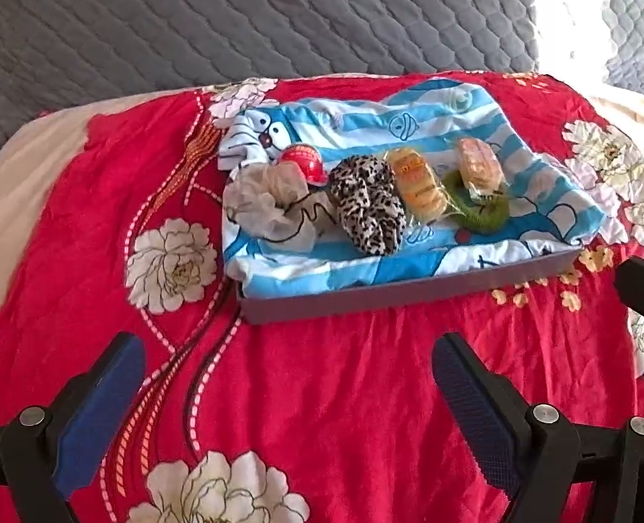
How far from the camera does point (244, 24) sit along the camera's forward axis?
50.2 cm

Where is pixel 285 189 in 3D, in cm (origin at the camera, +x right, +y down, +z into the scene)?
(-3.0, -6.0, 30.8)

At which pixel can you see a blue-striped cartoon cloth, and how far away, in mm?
(360, 131), 416 mm

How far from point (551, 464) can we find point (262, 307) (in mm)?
239

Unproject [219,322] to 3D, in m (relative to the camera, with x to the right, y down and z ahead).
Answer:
(-0.082, 0.050, 0.295)

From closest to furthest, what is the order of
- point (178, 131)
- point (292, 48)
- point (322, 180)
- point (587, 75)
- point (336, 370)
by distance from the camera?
point (336, 370) → point (322, 180) → point (178, 131) → point (292, 48) → point (587, 75)

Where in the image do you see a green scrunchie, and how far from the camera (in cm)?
[475, 213], 33.2 cm

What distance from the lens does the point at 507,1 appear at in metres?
0.510

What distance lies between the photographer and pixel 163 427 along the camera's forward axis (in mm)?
233

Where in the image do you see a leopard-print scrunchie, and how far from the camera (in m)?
(369, 204), 0.322 m

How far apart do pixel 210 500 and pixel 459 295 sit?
0.248 m

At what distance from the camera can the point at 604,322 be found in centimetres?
27.0

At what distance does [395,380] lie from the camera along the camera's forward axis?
10.49 inches

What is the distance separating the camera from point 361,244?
0.310m

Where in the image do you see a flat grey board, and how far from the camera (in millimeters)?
[396,295], 289 millimeters

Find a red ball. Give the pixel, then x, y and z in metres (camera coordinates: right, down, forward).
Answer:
(303, 161), at (-0.016, -0.091, 0.335)

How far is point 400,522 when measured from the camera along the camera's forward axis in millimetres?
203

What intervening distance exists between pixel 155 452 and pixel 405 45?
66.1 centimetres

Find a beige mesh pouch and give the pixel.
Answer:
(265, 194)

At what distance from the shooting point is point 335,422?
25.0 centimetres

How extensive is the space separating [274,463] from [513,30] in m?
0.765

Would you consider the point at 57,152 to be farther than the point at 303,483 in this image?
Yes

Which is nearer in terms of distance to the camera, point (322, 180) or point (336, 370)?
point (336, 370)
